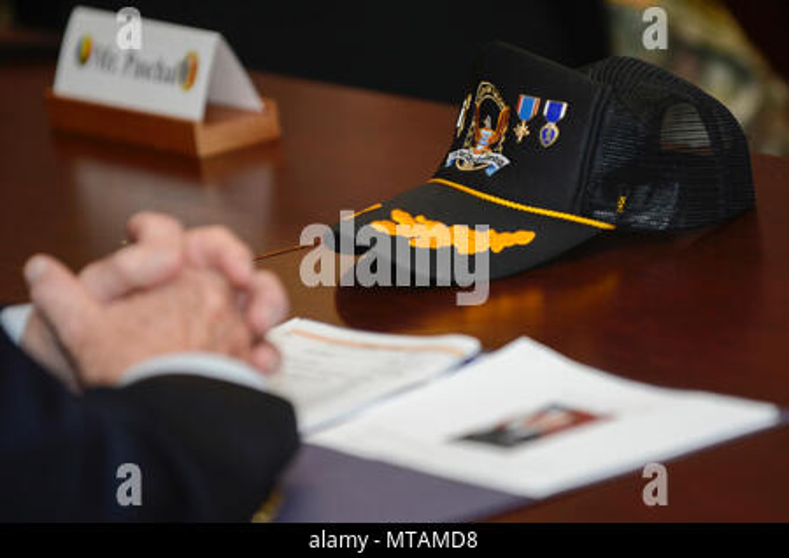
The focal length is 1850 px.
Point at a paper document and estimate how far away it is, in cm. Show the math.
Position in the image: (539, 423)
Endpoints: (311, 441), (777, 416)
Span in the image = √((777 − 311)² + (441 − 416)²) = 467 px
Physical span ≈ 25.4 cm
Depth = focal length × physical span ÷ span in the image = 1850 × 25.4 ÷ 467 = 100.6 cm
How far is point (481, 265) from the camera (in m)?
1.23
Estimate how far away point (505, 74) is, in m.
1.34
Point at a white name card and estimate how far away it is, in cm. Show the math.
Position in the image: (151, 67)
Endpoints: (60, 51), (255, 88)
Span in the image = √((255 − 60)² + (88 − 51)²) = 198 px
Physical span ≈ 17.9 cm
Depth = focal length × physical span ÷ span in the image = 1850 × 17.9 ÷ 198 = 167.2 cm
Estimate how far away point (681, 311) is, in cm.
117.2
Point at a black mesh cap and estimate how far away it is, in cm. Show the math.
Position in the image: (567, 164)
Endpoints: (335, 227), (739, 125)
Span in the image = √((739 − 335)² + (227 − 125)²) = 417 px
Physical span ≈ 28.8 cm
Depth = focal length × physical span ÷ span in the image = 1850 × 28.8 ÷ 417 = 127.8 cm
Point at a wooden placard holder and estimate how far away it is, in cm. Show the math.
Position in the image: (165, 127)
Endpoints: (49, 118), (279, 134)
Span in the image = √((279 − 49)² + (134 − 118)²) = 231 px
Physical span ≈ 20.5 cm
Depth = focal length × physical span ÷ span in the image = 1850 × 20.5 ÷ 231 = 164.2 cm
